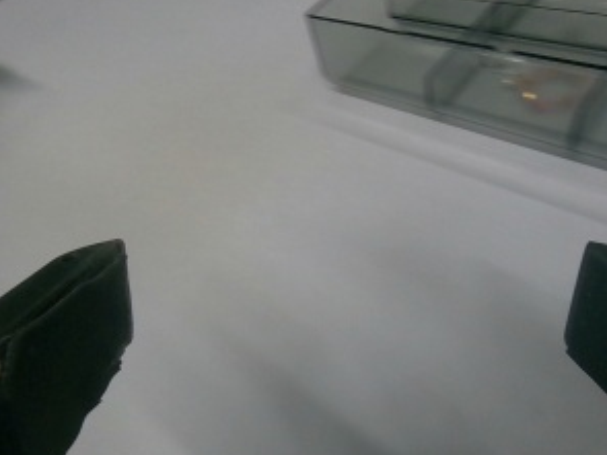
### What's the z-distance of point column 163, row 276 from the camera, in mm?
192 mm or so.

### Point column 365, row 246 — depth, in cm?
Somewhere near 17.5 cm.

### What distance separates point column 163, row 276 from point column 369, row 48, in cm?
Around 13.3 cm, point to point.

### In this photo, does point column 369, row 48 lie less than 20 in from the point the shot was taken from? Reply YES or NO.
YES

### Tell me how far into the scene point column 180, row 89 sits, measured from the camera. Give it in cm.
28.1 cm.

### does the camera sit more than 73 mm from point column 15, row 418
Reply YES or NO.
NO

